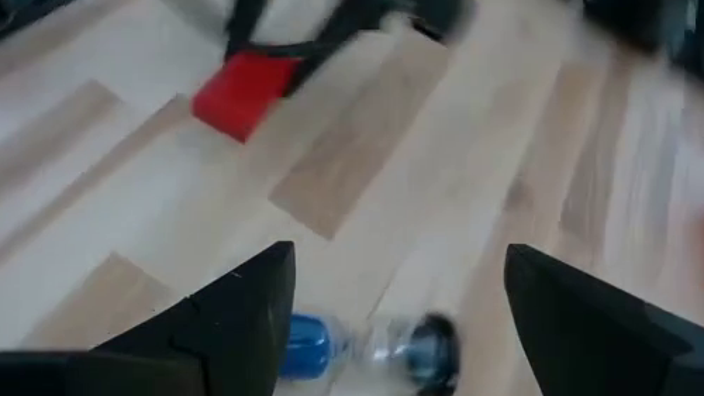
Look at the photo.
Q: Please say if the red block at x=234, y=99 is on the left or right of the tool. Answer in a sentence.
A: With the gripper as reference, the red block at x=234, y=99 sits to the left.
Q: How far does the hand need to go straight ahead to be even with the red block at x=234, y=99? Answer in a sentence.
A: Only counting the approach direction, the red block at x=234, y=99 is forward of the fingertip plane by 0.153 metres.
